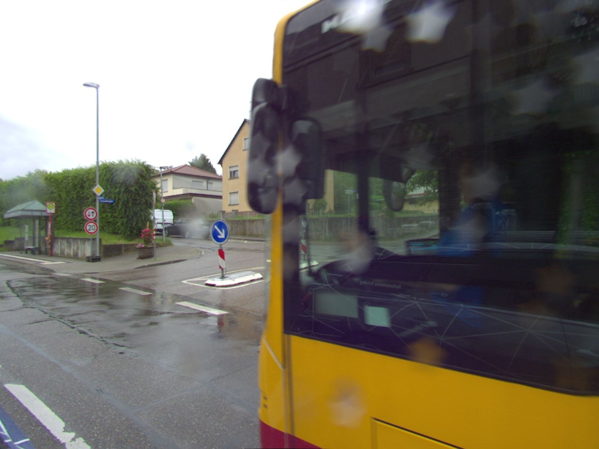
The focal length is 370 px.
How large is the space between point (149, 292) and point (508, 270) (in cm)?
1421

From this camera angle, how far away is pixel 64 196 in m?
24.7

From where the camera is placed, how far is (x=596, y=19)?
1128 mm

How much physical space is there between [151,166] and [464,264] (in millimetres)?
16695

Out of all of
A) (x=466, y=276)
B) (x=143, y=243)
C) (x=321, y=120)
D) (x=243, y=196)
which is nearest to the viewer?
(x=321, y=120)

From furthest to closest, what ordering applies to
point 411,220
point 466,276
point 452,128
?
point 411,220 > point 466,276 > point 452,128

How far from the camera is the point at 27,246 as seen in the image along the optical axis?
26002 mm

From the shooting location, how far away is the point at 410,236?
2331cm

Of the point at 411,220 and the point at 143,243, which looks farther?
the point at 411,220

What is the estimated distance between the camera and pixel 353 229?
22.1 metres

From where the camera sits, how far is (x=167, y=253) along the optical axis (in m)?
18.1

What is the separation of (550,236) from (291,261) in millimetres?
12338

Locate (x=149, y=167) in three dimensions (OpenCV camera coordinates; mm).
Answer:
(-8322, -3071, 20391)

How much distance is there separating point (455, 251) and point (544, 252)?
578 inches

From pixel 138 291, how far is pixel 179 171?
3182 centimetres

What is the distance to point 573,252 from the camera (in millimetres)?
1342

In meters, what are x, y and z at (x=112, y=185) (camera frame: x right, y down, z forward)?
(-10.00, -2.03, 19.67)

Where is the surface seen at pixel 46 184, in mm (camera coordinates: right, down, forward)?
(-18416, -2845, 26626)

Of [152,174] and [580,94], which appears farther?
[152,174]

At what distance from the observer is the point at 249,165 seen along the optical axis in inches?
1484

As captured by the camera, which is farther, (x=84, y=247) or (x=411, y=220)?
(x=411, y=220)

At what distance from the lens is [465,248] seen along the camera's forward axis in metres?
16.2

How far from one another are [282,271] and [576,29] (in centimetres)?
1050
